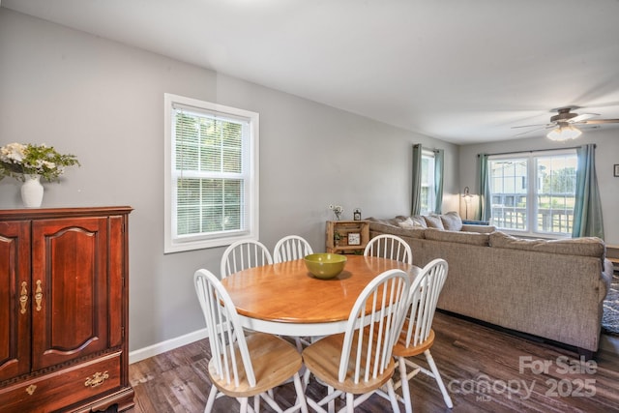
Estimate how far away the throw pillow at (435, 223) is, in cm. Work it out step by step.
Endpoints: (423, 216), (444, 229)
True size: about 43.7 cm
Apparent size = sqrt((444 - 423)^2 + (229 - 216)^2) = 25 px
Focal length: about 300 px
Depth = focal length * true size / apparent size = 300 * 43.7 / 25 = 524.4 cm
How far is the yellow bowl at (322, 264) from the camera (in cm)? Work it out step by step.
Endpoints: (304, 259), (346, 259)
True size: about 28.2 cm
Apparent size = 346 - 304 = 42 px
Depth = focal length * true size / apparent size = 300 * 28.2 / 42 = 201.4 cm
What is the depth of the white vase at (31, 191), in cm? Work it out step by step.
Endpoints: (32, 174), (32, 208)
True size: about 20.1 cm
Apparent size = 208 - 174 = 34 px
Depth = focal length * true size / apparent size = 300 * 20.1 / 34 = 177.4 cm
